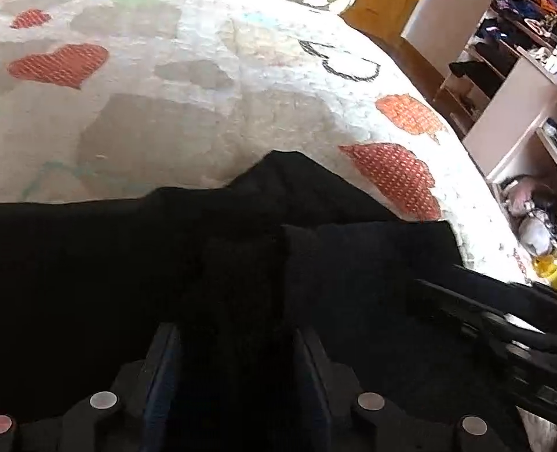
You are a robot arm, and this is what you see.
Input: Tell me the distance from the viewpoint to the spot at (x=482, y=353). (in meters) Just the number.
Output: 0.125
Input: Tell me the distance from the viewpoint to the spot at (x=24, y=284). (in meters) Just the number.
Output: 0.108
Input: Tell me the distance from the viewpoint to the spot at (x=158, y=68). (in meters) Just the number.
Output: 0.281
